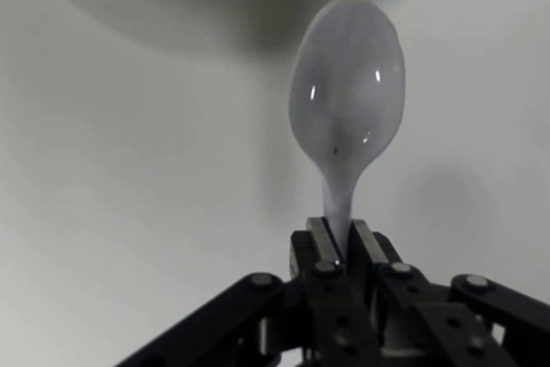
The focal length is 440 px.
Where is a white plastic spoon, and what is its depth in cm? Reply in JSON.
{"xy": [348, 85], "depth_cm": 15.5}
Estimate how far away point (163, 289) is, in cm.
25.0
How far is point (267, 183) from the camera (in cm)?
23.7
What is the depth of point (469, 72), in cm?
22.2
